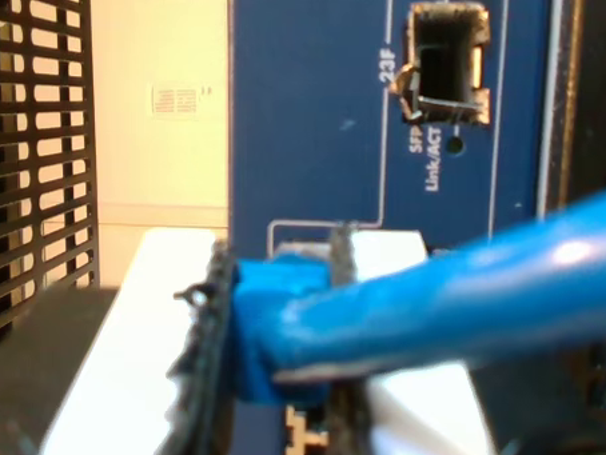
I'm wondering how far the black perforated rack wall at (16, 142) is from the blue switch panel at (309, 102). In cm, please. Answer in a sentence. In the real scene, the blue switch panel at (309, 102) and the black perforated rack wall at (16, 142) are separated by 31.7 cm, point to point.
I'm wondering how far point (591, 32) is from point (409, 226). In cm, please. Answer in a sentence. In the real scene, point (409, 226) and point (591, 32) are separated by 3.4 cm, point to point.
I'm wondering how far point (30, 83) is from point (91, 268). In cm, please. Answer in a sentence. In the real scene, point (91, 268) and point (30, 83) are separated by 14.4 cm, point to point.
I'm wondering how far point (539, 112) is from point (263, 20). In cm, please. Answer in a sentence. In the real scene, point (263, 20) and point (539, 112) are separated by 4.0 cm, point to point.
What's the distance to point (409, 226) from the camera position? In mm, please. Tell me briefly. Point (409, 226) lies at roughly 116 mm from the camera.
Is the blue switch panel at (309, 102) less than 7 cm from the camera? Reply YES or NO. NO
